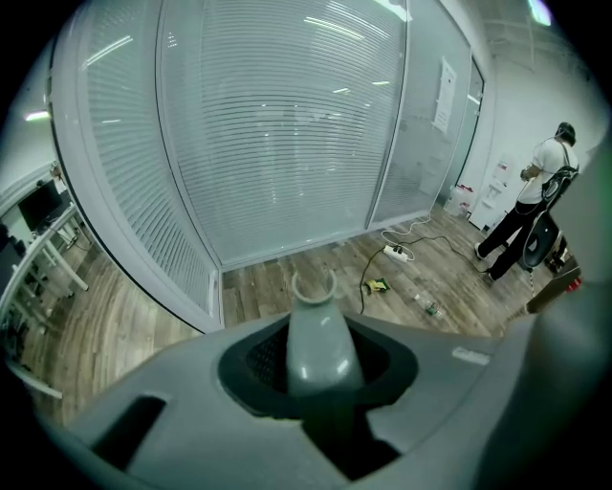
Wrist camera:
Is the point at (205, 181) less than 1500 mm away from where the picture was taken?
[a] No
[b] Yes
[b] Yes
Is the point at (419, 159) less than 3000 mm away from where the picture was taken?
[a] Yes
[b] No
[a] Yes
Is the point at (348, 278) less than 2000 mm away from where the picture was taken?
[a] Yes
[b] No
[a] Yes
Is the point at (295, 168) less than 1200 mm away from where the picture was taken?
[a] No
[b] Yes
[b] Yes
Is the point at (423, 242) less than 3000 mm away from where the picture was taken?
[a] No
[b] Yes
[b] Yes
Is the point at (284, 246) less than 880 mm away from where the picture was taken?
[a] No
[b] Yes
[a] No
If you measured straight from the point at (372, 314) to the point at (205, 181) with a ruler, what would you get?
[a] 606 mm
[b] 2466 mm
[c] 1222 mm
[c] 1222 mm
